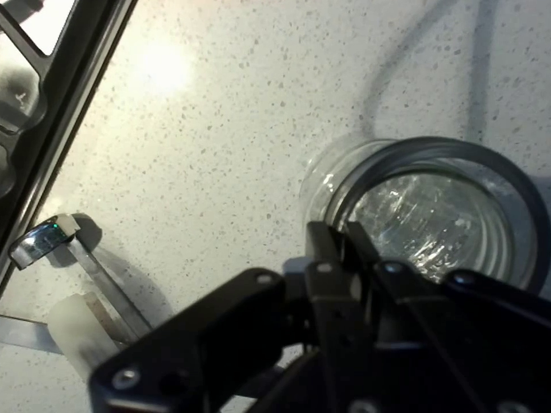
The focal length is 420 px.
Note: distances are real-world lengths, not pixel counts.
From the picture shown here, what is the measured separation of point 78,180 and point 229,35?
0.577 feet

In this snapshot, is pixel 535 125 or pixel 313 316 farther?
pixel 535 125

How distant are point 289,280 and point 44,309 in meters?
0.34

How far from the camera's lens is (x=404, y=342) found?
0.333 feet

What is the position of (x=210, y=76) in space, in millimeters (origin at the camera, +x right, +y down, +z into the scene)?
(-51, -104, 333)

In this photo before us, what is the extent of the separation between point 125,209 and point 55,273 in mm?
94

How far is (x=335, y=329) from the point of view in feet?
0.30

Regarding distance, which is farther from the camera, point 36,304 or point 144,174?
point 36,304

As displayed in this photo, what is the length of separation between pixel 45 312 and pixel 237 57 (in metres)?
0.29

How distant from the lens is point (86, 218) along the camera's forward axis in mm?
363

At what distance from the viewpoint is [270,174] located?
0.35 metres

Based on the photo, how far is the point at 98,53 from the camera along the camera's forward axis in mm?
321

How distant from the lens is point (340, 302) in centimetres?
10.4

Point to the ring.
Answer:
(459, 146)

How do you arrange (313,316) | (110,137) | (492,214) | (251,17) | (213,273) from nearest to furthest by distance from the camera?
(313,316) → (492,214) → (251,17) → (110,137) → (213,273)

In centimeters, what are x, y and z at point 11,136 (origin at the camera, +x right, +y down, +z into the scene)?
(-19.7, -5.2, 30.6)

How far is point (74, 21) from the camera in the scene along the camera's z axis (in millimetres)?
293

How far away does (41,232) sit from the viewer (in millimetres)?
317
